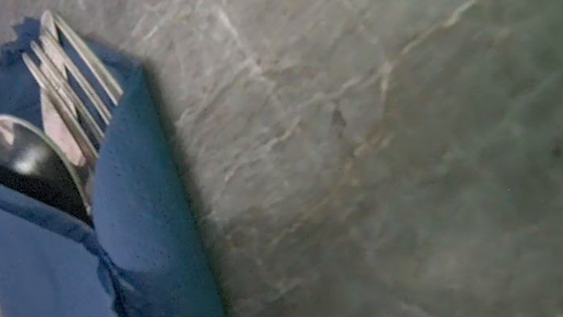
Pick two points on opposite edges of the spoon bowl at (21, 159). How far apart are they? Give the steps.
Real size ≈ 1.5 cm
Opposite edges: (20, 193), (47, 137)
Size in pixels = √((47 − 20)² + (193 − 137)²) = 62 px
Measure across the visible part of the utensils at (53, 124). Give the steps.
Real size ≈ 3.8 cm
Opposite edges: (23, 192), (89, 47)
Size in pixels = √((89 − 23)² + (192 − 47)²) = 159 px
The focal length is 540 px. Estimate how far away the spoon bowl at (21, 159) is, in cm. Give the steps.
Depth = focal length × real size / size in pixels = 540 × 1.5 / 62 = 13.1 cm
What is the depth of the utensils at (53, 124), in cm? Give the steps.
Depth = focal length × real size / size in pixels = 540 × 3.8 / 159 = 12.9 cm
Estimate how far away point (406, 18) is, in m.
0.084
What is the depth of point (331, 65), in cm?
9.3
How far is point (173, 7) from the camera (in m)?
0.117
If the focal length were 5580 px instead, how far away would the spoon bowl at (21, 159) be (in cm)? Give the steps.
Depth = focal length × real size / size in pixels = 5580 × 1.5 / 62 = 135.0 cm
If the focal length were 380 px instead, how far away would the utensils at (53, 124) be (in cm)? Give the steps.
Depth = focal length × real size / size in pixels = 380 × 3.8 / 159 = 9.1 cm
